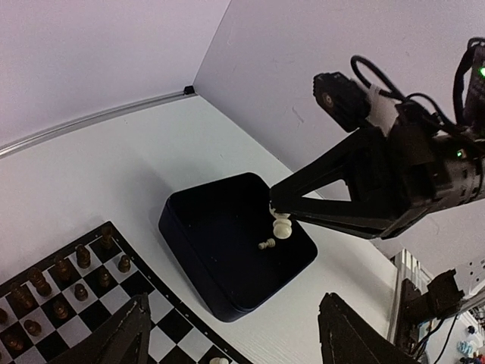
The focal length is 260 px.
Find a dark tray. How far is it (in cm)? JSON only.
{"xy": [213, 225], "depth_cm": 40.4}
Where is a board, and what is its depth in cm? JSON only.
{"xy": [180, 337], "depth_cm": 25.1}
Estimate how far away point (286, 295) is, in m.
0.370
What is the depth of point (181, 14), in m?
0.474
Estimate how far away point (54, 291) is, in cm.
21.7
